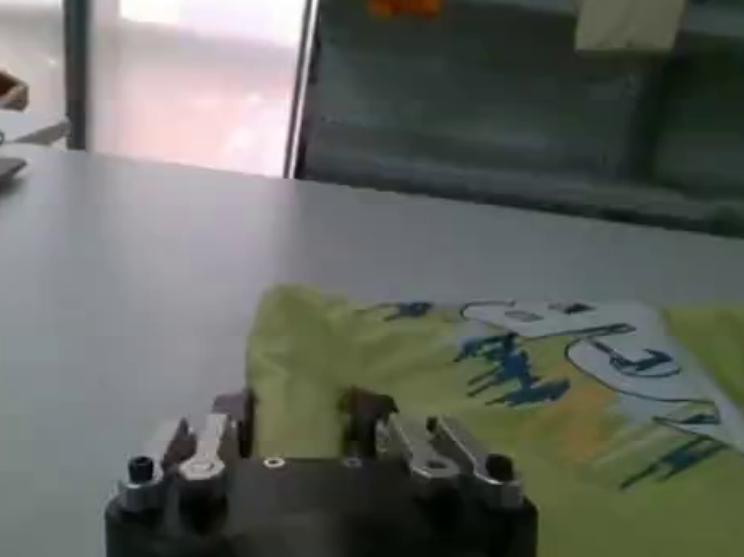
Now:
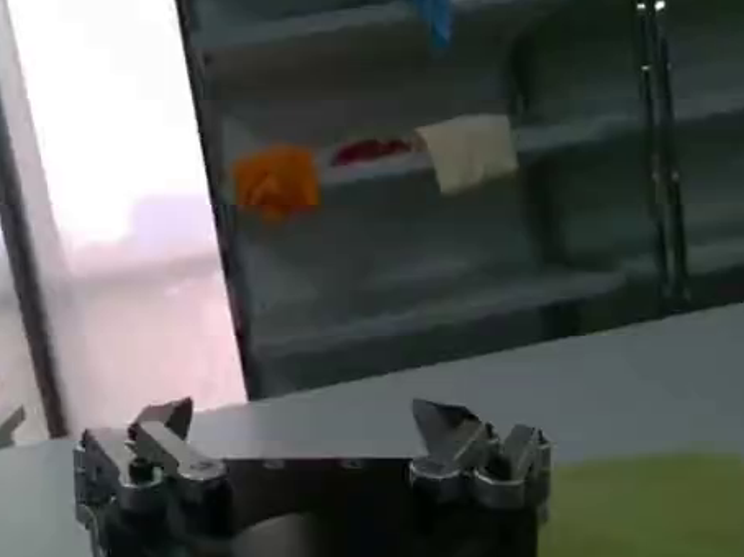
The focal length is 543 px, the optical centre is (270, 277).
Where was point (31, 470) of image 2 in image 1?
[83, 170]
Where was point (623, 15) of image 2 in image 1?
out of view
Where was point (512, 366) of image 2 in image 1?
[620, 235]
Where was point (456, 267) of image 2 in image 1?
[534, 146]
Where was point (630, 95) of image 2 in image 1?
out of view
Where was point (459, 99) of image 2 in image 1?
out of view
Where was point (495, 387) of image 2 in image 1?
[603, 247]
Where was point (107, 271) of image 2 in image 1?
[167, 27]
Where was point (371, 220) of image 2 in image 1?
[470, 62]
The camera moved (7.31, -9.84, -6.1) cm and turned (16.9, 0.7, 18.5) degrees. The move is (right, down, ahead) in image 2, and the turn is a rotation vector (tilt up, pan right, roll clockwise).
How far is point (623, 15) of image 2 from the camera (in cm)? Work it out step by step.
Same point in image 1: out of view, so can't triangulate
Depth by eye ≈ 146.5 cm
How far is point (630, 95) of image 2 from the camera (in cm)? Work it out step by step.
Same point in image 1: out of view, so can't triangulate
Depth by eye ≈ 155.0 cm
